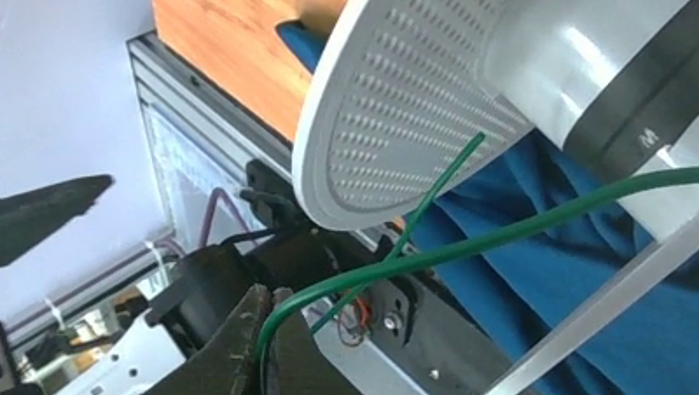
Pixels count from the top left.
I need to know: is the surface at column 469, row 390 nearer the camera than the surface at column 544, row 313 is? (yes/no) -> No.
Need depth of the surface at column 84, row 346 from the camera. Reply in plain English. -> Maybe 0.86 m.
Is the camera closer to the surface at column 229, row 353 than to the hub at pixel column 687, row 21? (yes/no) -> Yes.
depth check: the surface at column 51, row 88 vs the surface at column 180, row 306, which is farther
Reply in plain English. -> The surface at column 51, row 88 lies farther out.
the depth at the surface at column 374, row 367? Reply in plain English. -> The camera is 0.66 m from the surface at column 374, row 367.
